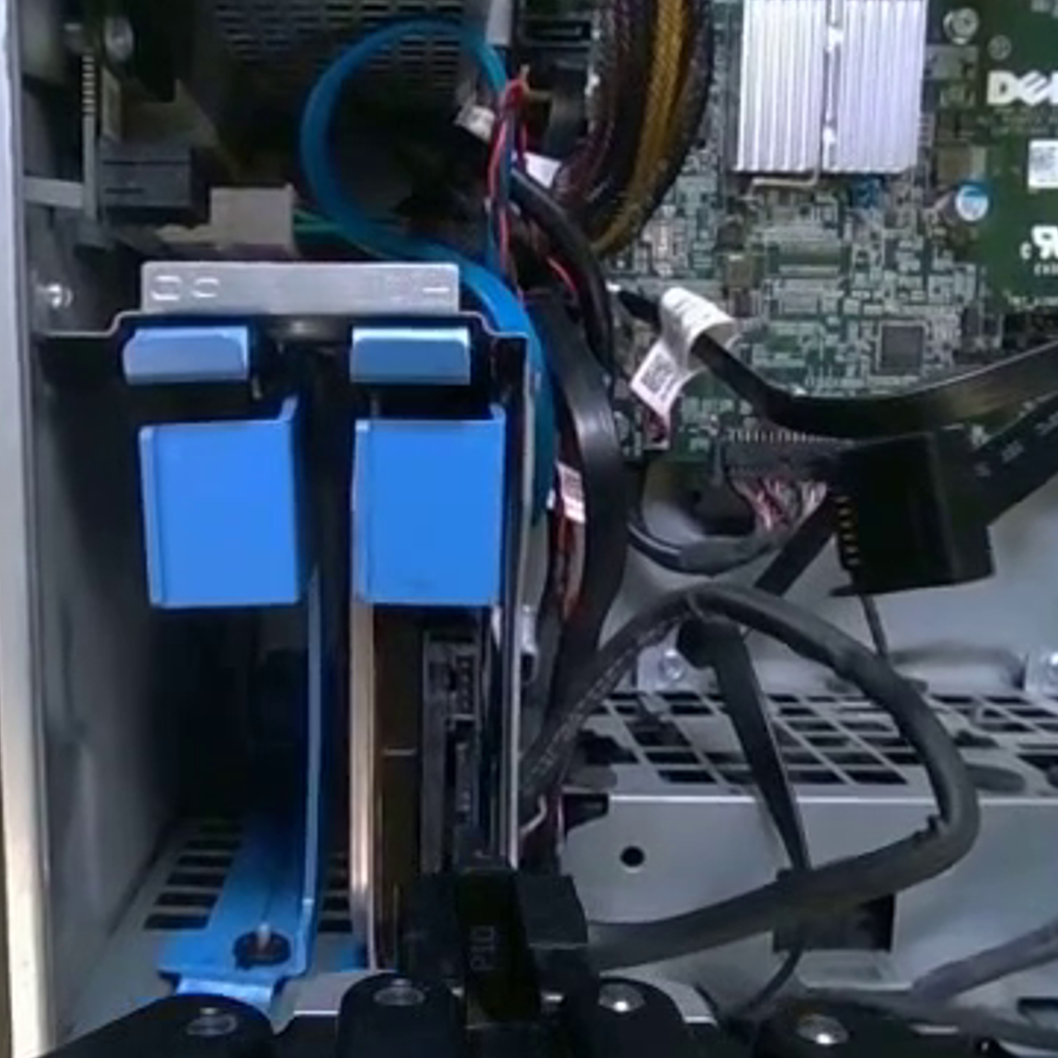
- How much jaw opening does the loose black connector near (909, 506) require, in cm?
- 1.3 cm.
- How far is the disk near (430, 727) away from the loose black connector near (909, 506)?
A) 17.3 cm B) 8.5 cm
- B
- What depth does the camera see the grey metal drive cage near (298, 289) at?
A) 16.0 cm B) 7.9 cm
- A
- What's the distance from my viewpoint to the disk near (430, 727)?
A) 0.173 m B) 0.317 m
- A
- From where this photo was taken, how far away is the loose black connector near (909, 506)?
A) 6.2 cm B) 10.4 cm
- B
